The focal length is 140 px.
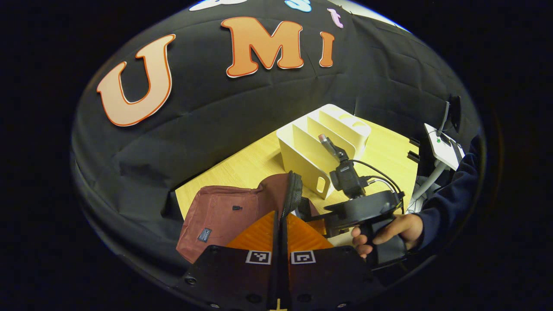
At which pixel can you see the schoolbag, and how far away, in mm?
(216, 216), 336 mm

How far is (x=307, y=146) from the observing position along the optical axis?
487mm

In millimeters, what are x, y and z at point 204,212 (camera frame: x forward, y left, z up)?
(341, 211, -179)

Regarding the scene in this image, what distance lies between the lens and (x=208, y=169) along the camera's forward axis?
0.607m

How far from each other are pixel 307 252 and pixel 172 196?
698 millimetres

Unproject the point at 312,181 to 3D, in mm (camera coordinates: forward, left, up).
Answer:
(425, -118, -80)

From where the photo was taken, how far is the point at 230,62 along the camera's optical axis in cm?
32.4

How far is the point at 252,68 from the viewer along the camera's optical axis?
1.285 ft

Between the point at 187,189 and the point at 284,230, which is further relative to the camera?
the point at 187,189

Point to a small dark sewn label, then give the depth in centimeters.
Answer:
(204, 234), 28.7 centimeters

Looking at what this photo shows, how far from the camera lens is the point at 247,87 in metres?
0.440

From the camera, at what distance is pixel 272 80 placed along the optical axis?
1.578 feet

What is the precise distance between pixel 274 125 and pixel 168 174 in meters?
0.573

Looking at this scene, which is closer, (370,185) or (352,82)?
(370,185)

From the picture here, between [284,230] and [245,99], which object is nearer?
[284,230]

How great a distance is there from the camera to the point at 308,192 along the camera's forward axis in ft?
1.492

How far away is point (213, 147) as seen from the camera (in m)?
0.530

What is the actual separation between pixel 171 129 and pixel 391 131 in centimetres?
104.7

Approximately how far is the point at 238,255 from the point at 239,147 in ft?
1.988
